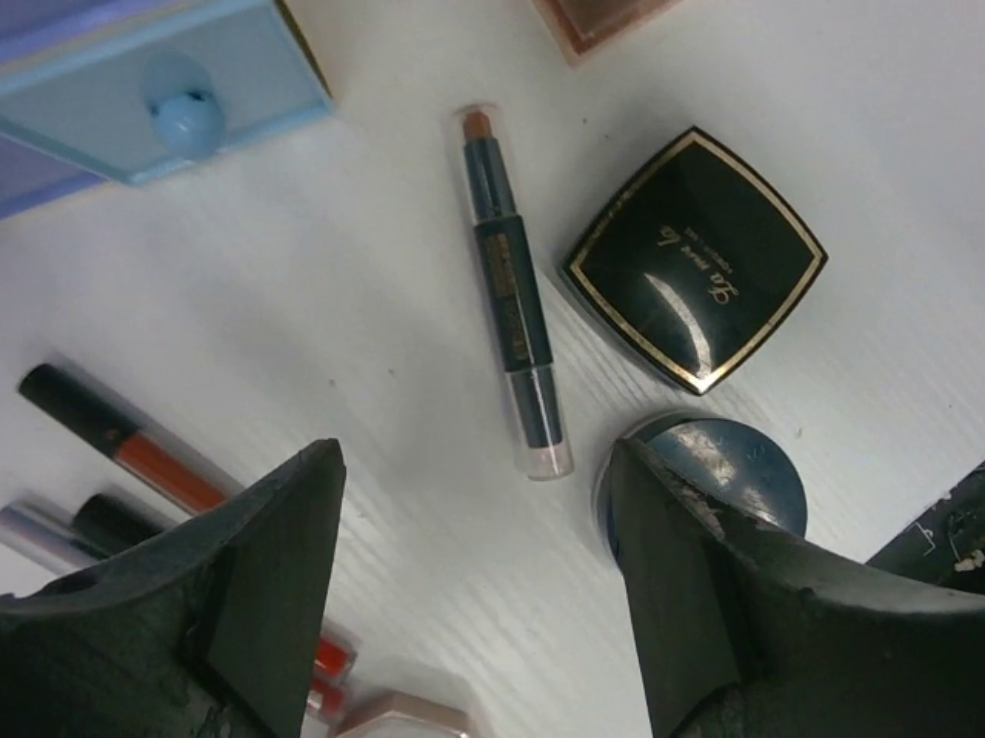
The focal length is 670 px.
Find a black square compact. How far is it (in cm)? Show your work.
Position in the image: (697, 257)
Edge pixels: (620, 336), (770, 186)
Size in the image = sqrt((770 - 620)^2 + (336 - 186)^2) = 212 px
Real size: about 6.6 cm
Distance = focal length * real size / size in the image = 670 * 6.6 / 212 = 20.9 cm
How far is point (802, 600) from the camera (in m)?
0.064
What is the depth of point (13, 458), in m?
0.224
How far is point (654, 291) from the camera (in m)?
0.207
